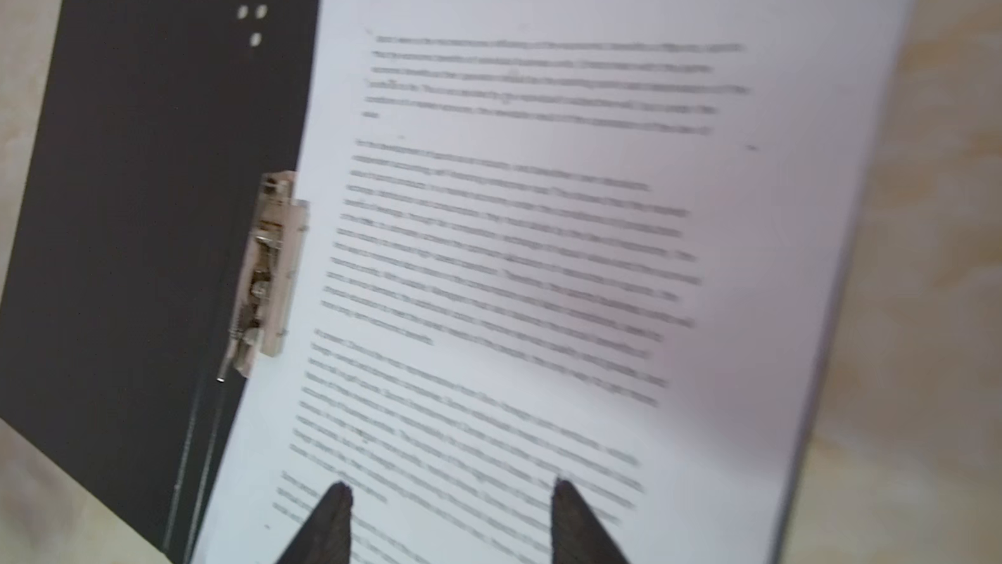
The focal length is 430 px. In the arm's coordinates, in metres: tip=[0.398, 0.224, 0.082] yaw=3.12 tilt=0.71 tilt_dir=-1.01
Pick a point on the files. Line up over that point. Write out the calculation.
Files: pixel (567, 212)
Spot straight below the gripper: (522, 428)
Error right in the picture ≈ 0.018 m
Error up in the picture ≈ 0.074 m
Picture right, in the arm's axes = (cos(yaw), sin(yaw)) = (cos(3.12), sin(3.12)) = (-1.000, 0.022)
Picture up, in the arm's axes = (-sin(yaw), cos(yaw)) = (-0.022, -1.000)
Move = error right × picture right + error up × picture up = 0.018 × (-1.000, 0.022) + 0.074 × (-0.022, -1.000) = (-0.020, -0.074) m
New position = tip + move = (0.398, 0.224) + (-0.020, -0.074) = (0.378, 0.150) m
Length of the move = √((-0.020)² + (-0.074)²) = 0.077 m
Lined up before the move (within 0.02 m)? 0.077 ≥ 0.02, so no
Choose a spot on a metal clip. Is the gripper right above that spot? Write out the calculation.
Metal clip: pixel (272, 269)
Spot straight below the gripper: (522, 428)
Error right in the picture ≈ -0.127 m
Error up in the picture ≈ 0.060 m
Picture right, in the arm's axes = (cos(yaw), sin(yaw)) = (cos(3.12), sin(3.12)) = (-1.000, 0.022)
Picture up, in the arm's axes = (-sin(yaw), cos(yaw)) = (-0.022, -1.000)
Move = error right × picture right + error up × picture up = -0.127 × (-1.000, 0.022) + 0.060 × (-0.022, -1.000) = (0.126, -0.063) m
New position = tip + move = (0.398, 0.224) + (0.126, -0.063) = (0.524, 0.161) m
Length of the move = √(0.126² + (-0.063)²) = 0.141 m
Lined up (within 0.02 m)? 0.141 ≥ 0.02, so no
